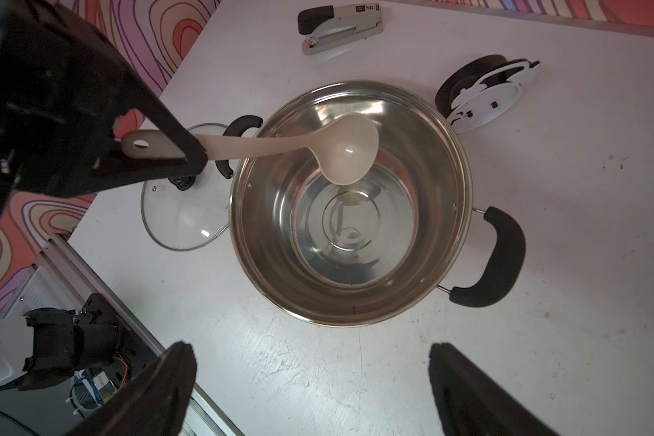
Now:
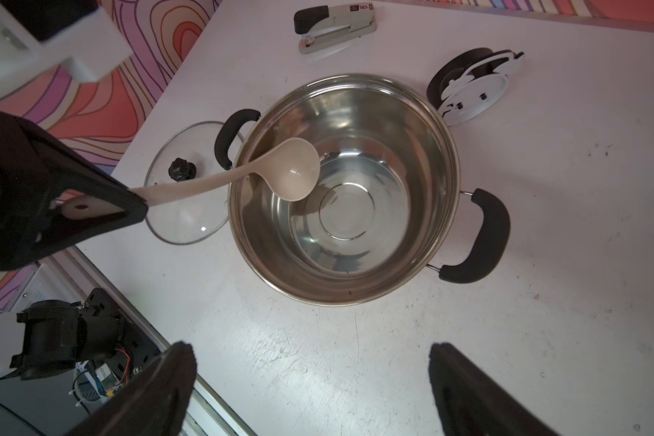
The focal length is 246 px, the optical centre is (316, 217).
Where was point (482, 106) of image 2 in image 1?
[492, 114]
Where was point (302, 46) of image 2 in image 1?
[305, 47]
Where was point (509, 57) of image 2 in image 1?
[524, 66]
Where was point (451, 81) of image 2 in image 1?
[462, 90]
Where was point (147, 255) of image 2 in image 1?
[146, 260]
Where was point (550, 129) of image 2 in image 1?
[563, 139]
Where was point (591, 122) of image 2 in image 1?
[606, 134]
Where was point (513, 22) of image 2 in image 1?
[526, 26]
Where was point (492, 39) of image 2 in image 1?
[505, 45]
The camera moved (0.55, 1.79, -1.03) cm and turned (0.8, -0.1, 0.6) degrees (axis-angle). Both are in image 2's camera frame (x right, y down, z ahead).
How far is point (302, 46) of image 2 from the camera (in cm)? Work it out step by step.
In image 1: (305, 47)
Lens distortion: small, but non-square pixels can throw off triangulation
Depth ~ 49.7 cm
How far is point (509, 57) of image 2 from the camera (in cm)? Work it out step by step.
In image 1: (524, 66)
Lens distortion: small, but non-square pixels can throw off triangulation
Depth ~ 27.0 cm
